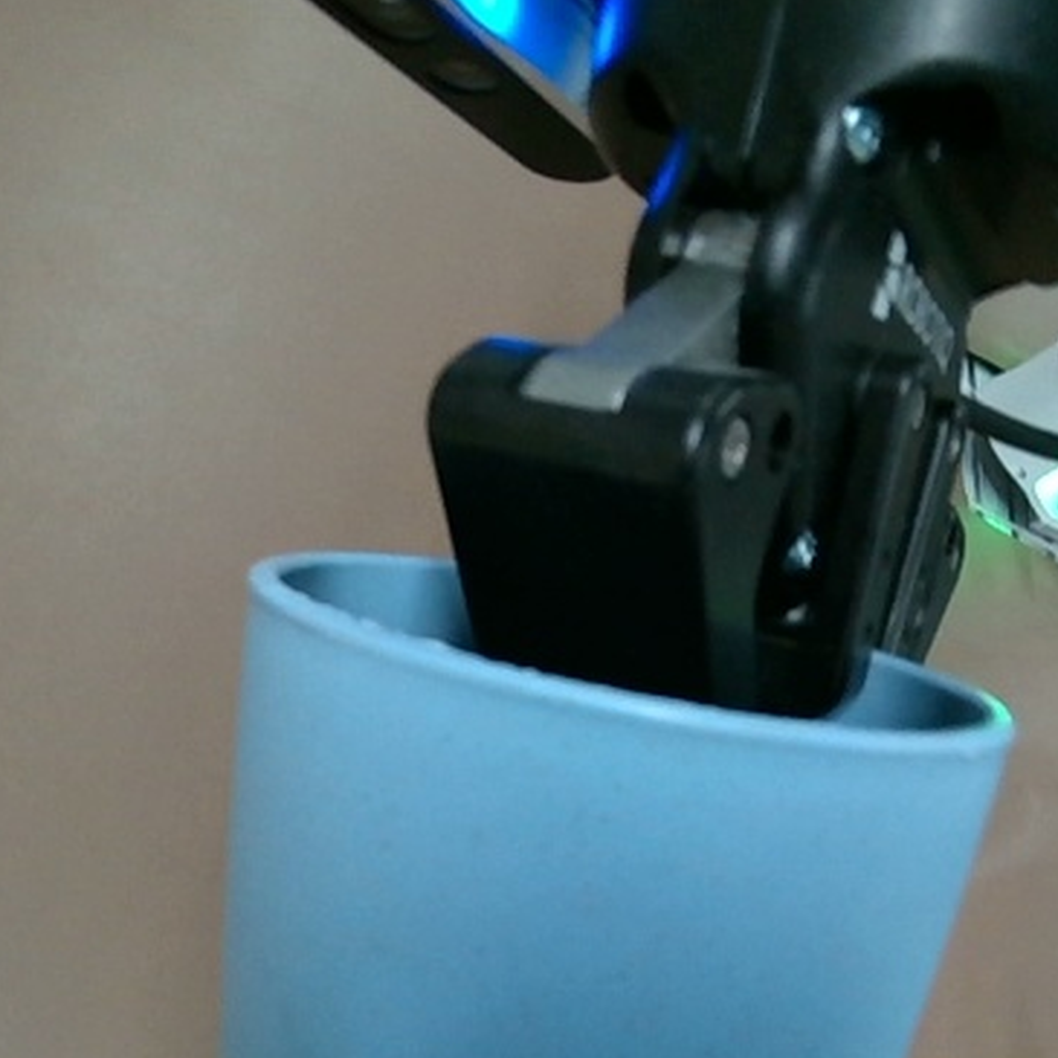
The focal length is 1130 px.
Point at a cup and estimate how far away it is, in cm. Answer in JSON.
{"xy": [584, 949], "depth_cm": 9.9}
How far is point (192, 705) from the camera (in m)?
0.50
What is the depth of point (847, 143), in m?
0.14
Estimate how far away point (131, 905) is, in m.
0.46
